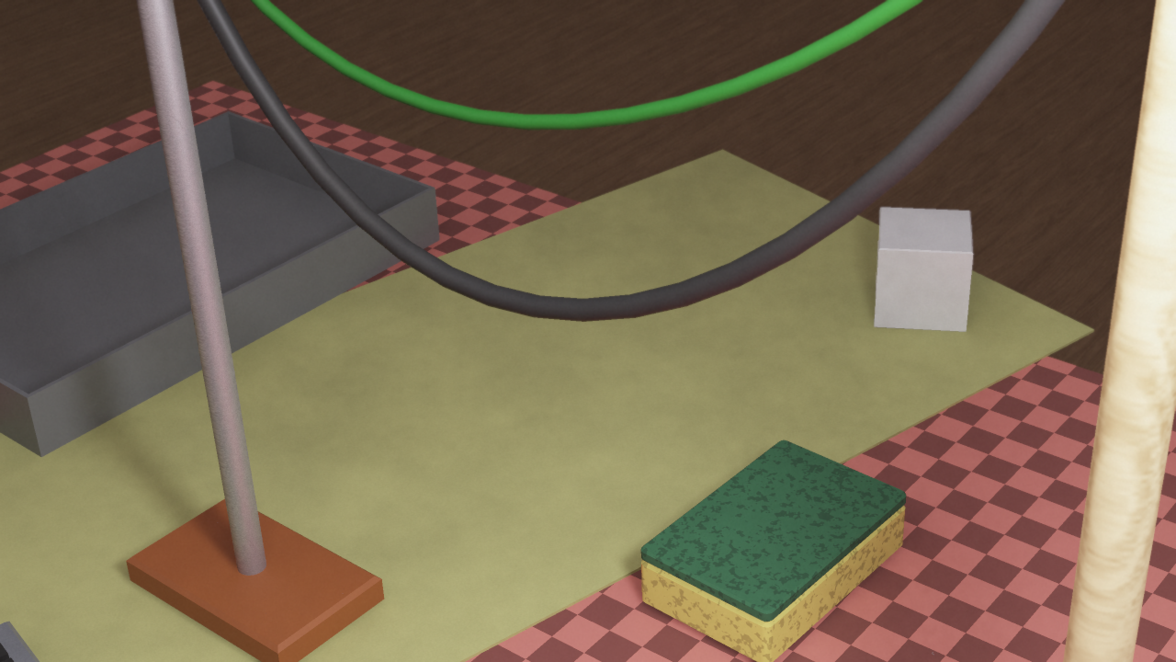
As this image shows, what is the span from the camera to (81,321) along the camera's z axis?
958mm

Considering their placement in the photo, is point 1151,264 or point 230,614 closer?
point 1151,264

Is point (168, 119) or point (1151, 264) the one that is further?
point (168, 119)

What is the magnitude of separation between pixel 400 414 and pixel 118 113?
7.188 feet

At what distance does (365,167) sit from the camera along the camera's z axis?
104.5 centimetres

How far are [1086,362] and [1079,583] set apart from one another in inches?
69.66

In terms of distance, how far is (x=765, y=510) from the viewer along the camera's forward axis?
29.35 inches

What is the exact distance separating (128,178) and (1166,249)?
80.0cm

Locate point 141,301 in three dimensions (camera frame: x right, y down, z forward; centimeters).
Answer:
(-25.1, -1.7, 97.5)

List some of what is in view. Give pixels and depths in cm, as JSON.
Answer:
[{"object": "block", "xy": [923, 269], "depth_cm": 90.5}, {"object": "tray", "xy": [130, 275], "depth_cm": 100.1}]

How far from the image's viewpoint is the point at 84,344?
936mm

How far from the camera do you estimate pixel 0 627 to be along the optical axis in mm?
721

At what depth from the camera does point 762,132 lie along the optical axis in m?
2.76

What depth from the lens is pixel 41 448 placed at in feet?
2.79

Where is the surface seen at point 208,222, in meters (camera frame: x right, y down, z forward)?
(-0.145, -0.041, 0.661)

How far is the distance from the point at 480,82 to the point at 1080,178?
1018 mm

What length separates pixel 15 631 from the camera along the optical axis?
0.72 metres
